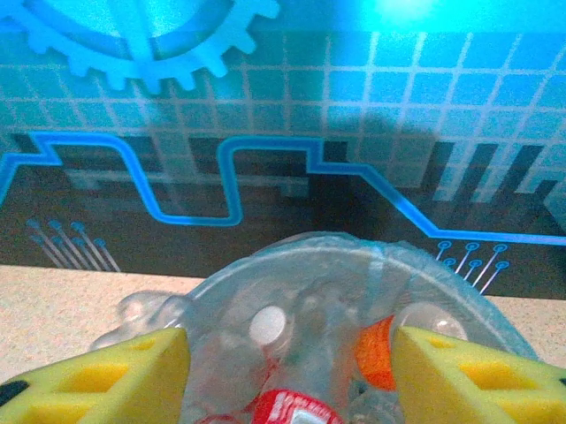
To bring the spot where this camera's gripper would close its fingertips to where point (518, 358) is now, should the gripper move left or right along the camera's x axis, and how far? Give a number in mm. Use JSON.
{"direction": "right", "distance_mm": 47}

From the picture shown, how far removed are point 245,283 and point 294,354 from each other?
0.067 metres

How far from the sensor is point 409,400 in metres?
0.082

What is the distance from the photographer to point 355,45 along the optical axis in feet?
0.950

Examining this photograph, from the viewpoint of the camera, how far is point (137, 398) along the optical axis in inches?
2.48

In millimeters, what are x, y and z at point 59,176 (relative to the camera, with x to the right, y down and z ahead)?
(-291, -51, 444)

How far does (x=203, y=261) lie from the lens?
560 millimetres

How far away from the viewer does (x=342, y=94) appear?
32.4cm

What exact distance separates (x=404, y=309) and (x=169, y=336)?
0.764ft

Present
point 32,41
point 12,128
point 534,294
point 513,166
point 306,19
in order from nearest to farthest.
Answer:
1. point 306,19
2. point 32,41
3. point 513,166
4. point 12,128
5. point 534,294

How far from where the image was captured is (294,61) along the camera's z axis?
1.001ft

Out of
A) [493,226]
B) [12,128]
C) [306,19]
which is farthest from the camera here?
[493,226]

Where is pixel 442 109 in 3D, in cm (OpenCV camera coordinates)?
(15.0, -10.0, 32.5)

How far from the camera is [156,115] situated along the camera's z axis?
36.1cm

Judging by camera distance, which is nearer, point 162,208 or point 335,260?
point 335,260

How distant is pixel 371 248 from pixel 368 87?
0.492 ft

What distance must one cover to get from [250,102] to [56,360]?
482mm

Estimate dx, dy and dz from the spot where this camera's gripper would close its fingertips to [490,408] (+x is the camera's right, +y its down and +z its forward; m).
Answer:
(0.031, -0.004, -0.039)

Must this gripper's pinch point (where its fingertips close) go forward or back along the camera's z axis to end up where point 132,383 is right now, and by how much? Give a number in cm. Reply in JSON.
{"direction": "back", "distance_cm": 3.0}

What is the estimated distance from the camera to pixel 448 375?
6.4cm

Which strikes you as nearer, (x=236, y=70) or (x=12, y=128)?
(x=236, y=70)

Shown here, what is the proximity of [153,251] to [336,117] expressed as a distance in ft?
1.201

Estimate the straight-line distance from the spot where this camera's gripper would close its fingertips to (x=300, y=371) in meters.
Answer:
0.160

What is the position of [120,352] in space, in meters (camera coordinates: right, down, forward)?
(-0.035, 0.030, 0.074)

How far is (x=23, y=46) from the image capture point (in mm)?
319

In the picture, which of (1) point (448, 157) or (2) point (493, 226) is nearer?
(1) point (448, 157)

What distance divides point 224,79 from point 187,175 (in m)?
0.140
